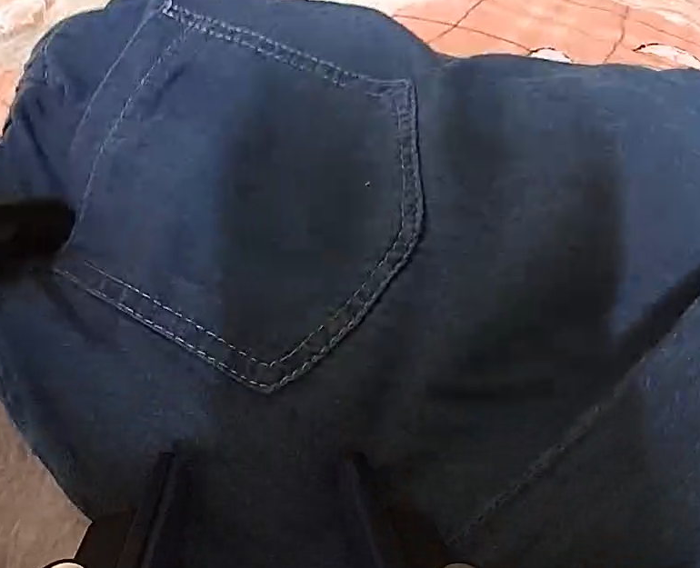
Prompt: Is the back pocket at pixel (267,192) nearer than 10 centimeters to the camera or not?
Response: No.

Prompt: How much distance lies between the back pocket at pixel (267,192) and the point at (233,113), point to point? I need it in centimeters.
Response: 3.1

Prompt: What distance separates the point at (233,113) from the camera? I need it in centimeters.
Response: 15.7

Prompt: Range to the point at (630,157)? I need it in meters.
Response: 0.133

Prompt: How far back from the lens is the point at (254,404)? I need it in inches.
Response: 4.7

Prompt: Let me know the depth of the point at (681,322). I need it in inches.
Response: 4.3

